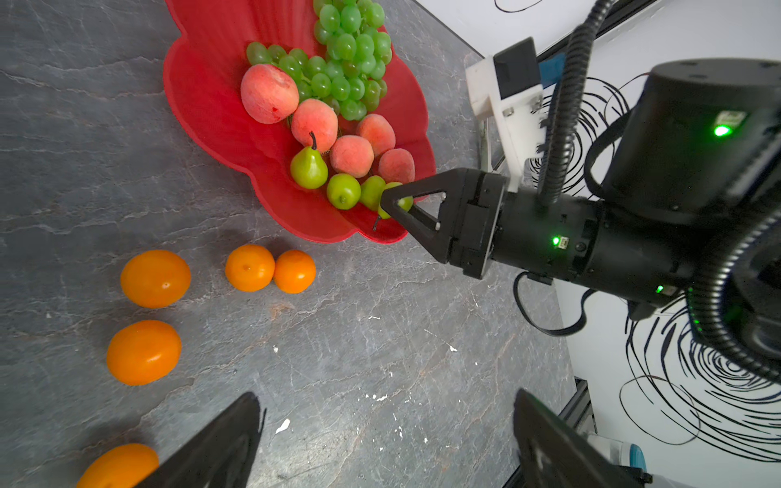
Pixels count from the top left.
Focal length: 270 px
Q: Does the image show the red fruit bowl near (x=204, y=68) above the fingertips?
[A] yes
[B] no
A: A
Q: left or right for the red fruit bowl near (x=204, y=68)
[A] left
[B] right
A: A
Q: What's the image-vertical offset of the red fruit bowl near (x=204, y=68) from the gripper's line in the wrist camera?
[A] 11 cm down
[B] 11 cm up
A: B
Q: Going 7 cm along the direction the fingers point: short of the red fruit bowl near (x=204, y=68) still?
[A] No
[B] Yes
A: B
